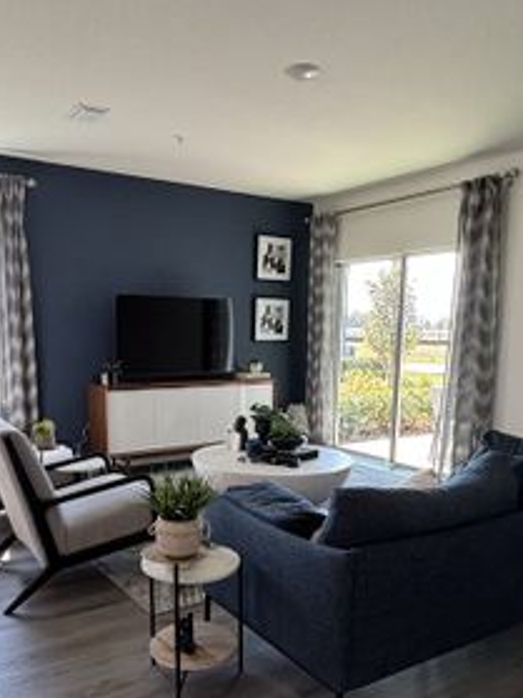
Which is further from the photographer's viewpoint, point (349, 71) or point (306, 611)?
point (349, 71)

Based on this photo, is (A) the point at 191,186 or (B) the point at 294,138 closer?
(B) the point at 294,138

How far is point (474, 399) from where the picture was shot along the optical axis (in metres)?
5.13

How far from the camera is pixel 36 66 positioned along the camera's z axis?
3.44m

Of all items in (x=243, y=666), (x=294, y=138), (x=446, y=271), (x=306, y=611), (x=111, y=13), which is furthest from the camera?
(x=446, y=271)

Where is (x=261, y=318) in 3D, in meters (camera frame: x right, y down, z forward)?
(-0.02, -0.27, 6.81)

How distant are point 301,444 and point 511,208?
265cm

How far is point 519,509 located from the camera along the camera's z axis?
2421mm

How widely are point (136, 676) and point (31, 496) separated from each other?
1.00 m

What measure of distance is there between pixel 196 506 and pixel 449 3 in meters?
2.36

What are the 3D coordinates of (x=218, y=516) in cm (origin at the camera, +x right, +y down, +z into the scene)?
(-19, 74, 252)

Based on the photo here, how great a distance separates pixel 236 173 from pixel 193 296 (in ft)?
4.12

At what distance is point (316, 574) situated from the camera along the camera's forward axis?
1.94 m

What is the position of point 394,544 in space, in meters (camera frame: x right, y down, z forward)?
(0.44, 0.67, 1.97)

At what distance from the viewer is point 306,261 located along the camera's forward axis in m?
7.05

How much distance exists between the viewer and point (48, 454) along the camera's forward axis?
403 cm

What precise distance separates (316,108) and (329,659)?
3338 mm

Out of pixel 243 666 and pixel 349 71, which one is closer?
pixel 243 666

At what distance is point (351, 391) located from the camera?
661cm

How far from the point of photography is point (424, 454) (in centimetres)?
584

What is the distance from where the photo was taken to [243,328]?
674 centimetres

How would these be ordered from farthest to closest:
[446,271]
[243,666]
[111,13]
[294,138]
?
[446,271]
[294,138]
[111,13]
[243,666]

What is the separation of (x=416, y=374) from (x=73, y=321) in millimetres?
3282
